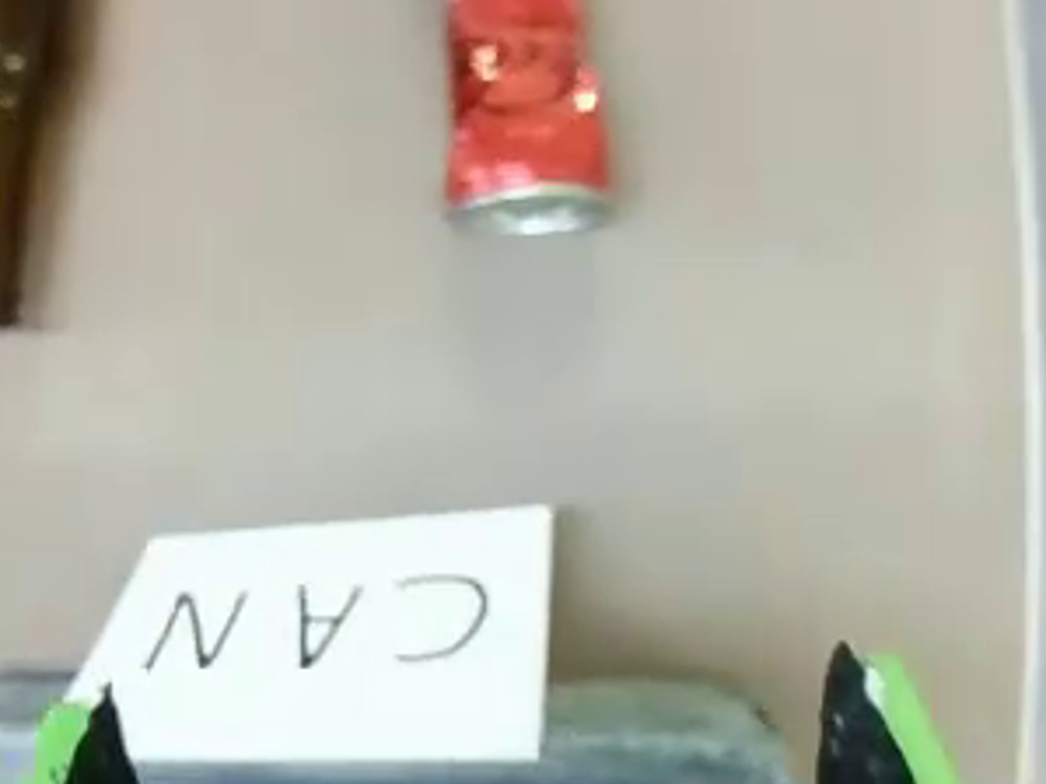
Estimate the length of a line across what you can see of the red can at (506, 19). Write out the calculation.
True size ≈ 4.4 cm
Endpoints: (445, 29), (587, 8)
Size in pixels = √((587 - 445)² + (29 - 8)²) = 144 px
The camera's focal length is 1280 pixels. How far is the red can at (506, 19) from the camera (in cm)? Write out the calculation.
Distance = focal length · true size / size in pixels = 1280 · 4.4 / 144 = 39.1 cm
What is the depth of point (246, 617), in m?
0.347
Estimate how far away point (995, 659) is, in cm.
37.8
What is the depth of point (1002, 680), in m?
0.377
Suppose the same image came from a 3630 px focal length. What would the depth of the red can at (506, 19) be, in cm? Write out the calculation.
Distance = focal length · true size / size in pixels = 3630 · 4.4 / 144 = 110.9 cm
